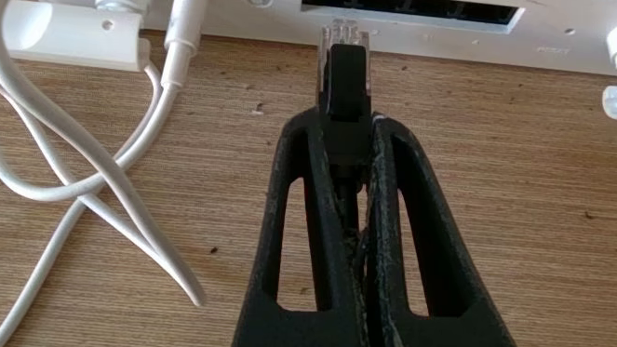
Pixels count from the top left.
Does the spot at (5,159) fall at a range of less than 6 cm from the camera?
No

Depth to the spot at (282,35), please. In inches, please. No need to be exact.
I'd say 6 in.

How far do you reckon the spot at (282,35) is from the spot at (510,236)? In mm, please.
Best guess: 80 mm.

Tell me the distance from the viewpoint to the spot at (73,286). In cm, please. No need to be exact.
Depth: 14 cm.

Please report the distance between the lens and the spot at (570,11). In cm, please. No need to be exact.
Roughly 14 cm.

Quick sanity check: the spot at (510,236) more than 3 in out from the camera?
Yes

